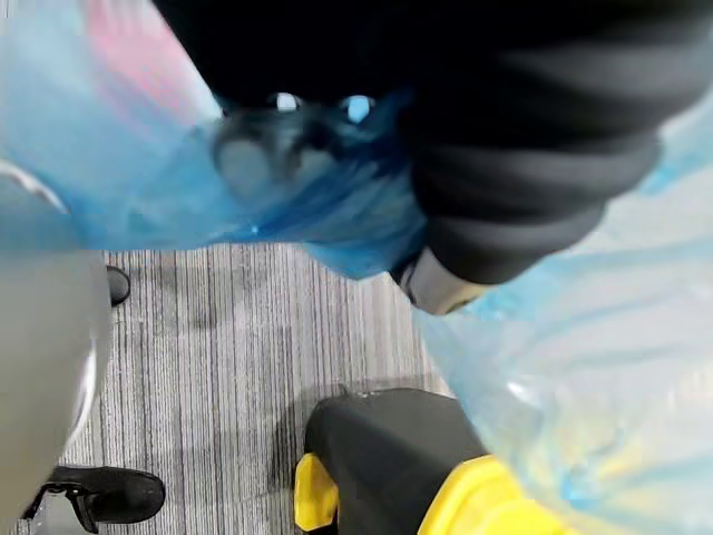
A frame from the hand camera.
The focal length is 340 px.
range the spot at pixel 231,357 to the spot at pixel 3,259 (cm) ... 56
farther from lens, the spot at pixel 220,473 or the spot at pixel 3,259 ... spot at pixel 220,473
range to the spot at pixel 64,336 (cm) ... 10
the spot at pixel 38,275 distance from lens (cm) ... 9
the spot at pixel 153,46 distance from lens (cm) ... 12
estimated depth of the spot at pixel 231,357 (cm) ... 60
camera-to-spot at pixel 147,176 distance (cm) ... 10
